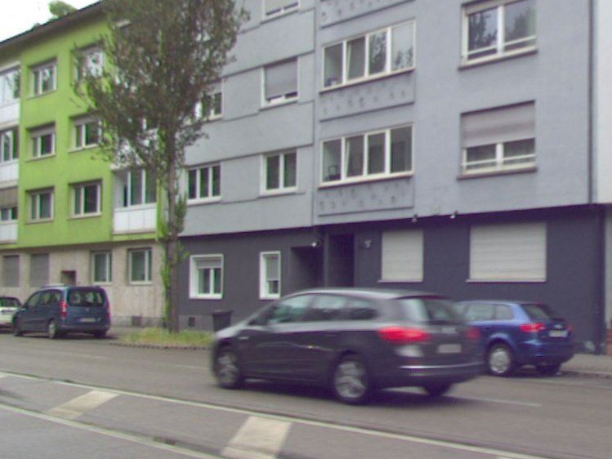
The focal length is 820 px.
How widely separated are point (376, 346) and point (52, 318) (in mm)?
21414

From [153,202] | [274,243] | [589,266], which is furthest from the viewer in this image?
[153,202]

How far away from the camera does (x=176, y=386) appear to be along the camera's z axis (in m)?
12.1

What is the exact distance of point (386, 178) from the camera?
77.2 feet

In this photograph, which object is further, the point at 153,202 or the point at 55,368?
the point at 153,202

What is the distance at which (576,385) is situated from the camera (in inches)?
482

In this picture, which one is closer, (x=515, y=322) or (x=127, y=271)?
(x=515, y=322)

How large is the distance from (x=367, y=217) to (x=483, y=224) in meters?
3.97

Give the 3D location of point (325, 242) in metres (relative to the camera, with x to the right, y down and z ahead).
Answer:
(0.68, 0.42, 25.98)

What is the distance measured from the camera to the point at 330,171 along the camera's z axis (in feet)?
85.9

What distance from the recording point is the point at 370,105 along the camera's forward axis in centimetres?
2414

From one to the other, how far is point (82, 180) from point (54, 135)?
351 centimetres

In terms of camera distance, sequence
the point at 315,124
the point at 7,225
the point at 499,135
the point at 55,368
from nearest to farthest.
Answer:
the point at 55,368, the point at 499,135, the point at 315,124, the point at 7,225

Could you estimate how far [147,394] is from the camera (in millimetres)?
10940

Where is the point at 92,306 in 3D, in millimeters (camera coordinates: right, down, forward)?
(-7045, 2570, 29542)

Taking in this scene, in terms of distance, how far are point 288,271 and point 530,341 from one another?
18187 millimetres

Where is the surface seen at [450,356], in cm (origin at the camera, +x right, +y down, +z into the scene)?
(163, 139, 904)

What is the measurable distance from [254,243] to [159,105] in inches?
231

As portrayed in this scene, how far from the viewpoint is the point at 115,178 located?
117 ft

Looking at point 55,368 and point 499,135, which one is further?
point 499,135

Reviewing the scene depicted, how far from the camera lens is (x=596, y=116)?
1815 centimetres

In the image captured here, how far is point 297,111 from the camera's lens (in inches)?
1067

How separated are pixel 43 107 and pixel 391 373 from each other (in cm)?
3413
